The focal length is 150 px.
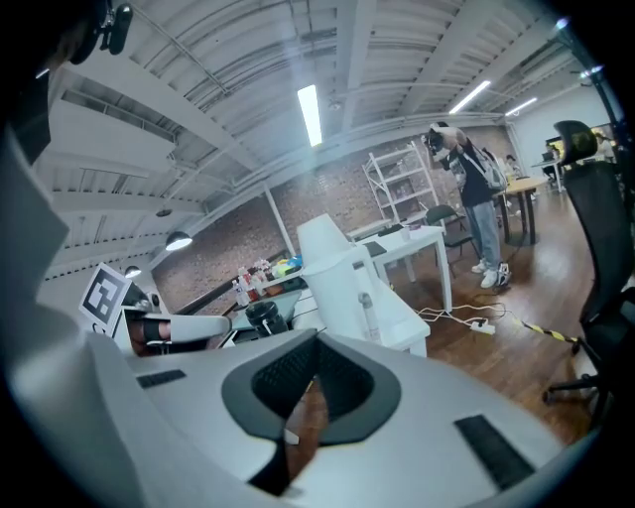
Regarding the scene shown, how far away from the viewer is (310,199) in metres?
3.093

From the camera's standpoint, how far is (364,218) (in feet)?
10.041

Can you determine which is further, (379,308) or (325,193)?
(325,193)

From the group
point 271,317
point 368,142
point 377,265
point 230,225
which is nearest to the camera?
point 271,317

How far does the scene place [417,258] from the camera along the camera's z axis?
227.0cm

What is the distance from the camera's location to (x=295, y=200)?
3.116 m

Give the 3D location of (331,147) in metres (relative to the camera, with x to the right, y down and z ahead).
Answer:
(0.324, -2.274, 2.867)

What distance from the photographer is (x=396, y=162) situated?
2.773 m

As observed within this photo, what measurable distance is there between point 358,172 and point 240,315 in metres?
3.306

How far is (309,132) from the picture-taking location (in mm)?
1735

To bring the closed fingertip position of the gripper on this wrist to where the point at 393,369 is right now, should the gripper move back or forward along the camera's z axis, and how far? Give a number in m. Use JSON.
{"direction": "back", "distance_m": 0.048}

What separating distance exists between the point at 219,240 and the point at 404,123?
208.60 inches

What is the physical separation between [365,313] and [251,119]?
2.694 meters

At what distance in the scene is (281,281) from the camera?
1.103 metres

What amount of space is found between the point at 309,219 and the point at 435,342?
2.885 m

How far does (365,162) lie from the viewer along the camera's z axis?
9.493 feet

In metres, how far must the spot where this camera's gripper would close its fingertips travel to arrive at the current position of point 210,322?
0.135

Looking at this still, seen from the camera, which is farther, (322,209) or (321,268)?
(322,209)

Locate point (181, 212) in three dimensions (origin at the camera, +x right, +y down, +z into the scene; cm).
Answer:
(-299.1, -84.9, 255.8)

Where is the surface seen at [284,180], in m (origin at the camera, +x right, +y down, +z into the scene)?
(-0.718, -1.565, 3.050)

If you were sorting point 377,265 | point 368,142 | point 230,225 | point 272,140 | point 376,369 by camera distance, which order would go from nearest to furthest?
point 376,369, point 377,265, point 272,140, point 368,142, point 230,225

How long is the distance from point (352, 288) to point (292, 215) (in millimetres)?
2998

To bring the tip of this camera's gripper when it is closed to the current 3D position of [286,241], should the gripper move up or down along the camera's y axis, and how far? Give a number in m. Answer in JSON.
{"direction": "up", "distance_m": 0.261}

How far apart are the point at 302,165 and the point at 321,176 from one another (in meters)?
0.504

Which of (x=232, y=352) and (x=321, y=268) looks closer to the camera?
(x=232, y=352)

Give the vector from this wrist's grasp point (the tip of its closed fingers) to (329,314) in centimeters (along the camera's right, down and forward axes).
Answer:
(4.0, 11.0, 26.3)

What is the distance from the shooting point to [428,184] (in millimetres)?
2794
